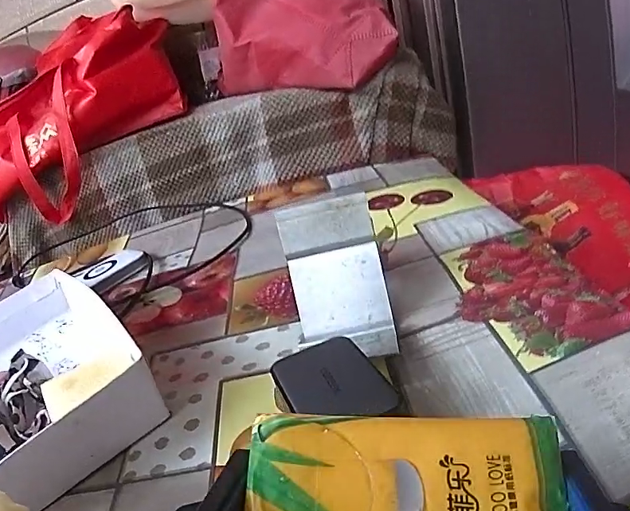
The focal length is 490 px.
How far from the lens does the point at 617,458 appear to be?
0.494 ft

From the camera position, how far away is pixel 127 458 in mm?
236

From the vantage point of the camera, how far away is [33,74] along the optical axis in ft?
2.553

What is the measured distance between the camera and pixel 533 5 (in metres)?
0.599

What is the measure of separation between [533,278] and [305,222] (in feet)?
0.477

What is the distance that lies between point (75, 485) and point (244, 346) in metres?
0.139

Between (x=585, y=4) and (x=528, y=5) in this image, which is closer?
(x=585, y=4)

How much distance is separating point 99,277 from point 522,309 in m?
0.398

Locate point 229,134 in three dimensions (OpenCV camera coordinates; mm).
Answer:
(-125, -173, 685)

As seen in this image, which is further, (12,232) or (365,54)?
(12,232)

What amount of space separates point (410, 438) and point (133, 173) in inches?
27.49

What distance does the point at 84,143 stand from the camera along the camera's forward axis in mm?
670

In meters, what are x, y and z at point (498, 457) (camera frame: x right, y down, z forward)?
(0.038, 0.042, 0.091)

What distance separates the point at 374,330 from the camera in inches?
10.57

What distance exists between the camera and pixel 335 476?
0.308ft

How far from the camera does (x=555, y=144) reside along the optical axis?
2.215 ft

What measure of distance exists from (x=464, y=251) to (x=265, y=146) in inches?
16.21

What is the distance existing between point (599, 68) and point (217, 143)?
1.788ft

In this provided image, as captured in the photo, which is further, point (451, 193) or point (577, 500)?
point (451, 193)

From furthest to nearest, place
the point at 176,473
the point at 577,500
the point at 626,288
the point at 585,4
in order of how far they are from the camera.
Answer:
1. the point at 585,4
2. the point at 626,288
3. the point at 176,473
4. the point at 577,500

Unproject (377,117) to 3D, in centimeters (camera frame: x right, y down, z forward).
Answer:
(7.9, -18.8, 64.4)

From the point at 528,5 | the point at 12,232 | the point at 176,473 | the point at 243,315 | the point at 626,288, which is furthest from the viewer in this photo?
the point at 12,232

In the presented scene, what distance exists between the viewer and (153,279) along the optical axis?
1.500 feet
